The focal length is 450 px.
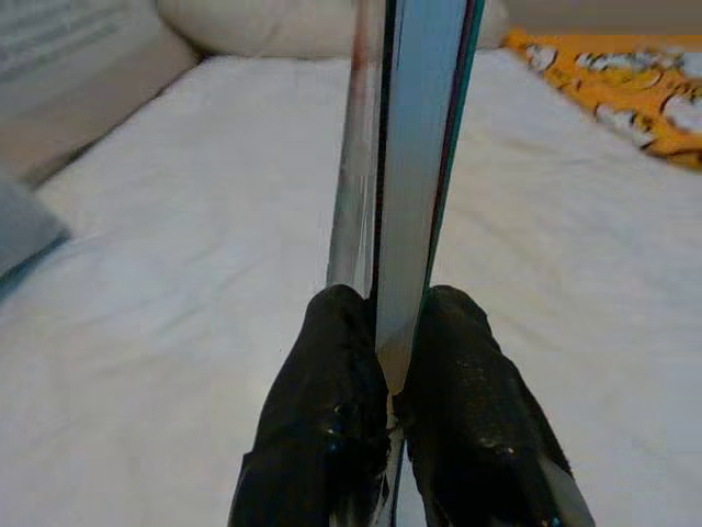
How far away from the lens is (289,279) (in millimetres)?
407

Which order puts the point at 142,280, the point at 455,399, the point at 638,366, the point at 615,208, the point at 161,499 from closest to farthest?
the point at 455,399 → the point at 161,499 → the point at 638,366 → the point at 142,280 → the point at 615,208

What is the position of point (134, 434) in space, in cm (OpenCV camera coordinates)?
(-13.7, 10.9, 28.2)

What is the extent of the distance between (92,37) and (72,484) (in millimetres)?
641

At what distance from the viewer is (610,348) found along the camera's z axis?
34.1 centimetres

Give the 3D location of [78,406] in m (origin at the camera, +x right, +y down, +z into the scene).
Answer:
(-0.182, 0.096, 0.298)

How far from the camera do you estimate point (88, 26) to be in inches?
25.28

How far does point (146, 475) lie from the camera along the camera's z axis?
26.2cm

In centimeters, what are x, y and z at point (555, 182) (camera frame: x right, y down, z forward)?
(25.0, -9.7, 54.3)

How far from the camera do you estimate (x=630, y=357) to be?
1.096 feet

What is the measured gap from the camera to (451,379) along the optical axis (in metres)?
0.065

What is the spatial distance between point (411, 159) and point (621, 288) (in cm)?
40.4

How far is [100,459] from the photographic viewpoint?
27.0cm

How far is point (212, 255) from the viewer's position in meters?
0.435

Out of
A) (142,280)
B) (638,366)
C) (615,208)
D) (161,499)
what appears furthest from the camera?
(615,208)

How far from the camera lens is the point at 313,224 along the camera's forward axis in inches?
18.84

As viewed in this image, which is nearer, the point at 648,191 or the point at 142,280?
the point at 142,280

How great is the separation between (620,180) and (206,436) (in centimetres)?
53.8

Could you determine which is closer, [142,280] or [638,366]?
[638,366]

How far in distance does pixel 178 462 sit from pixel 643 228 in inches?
18.79

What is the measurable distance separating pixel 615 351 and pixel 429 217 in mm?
341

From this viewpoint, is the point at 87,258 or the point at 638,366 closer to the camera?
the point at 638,366

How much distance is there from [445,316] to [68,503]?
277 millimetres
